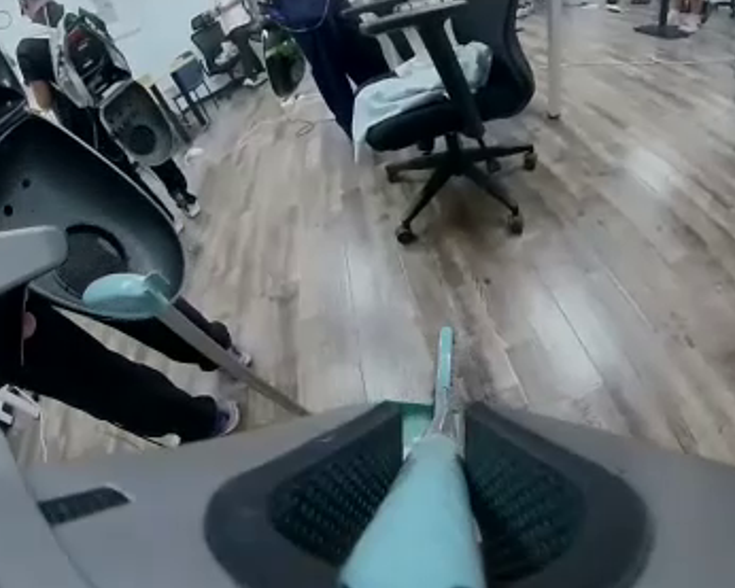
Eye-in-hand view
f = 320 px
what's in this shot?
A tilted view of a busy room with a wood-look floor, a black chair on wheels, people standing around, and grey and teal equipment up close.
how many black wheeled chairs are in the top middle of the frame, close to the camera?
Just one
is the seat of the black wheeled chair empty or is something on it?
It's not empty, there's a pale blue cloth draped on it.
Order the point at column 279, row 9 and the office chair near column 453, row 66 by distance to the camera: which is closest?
I'd say the office chair near column 453, row 66.
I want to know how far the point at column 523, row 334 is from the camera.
I'd say 82 centimetres.
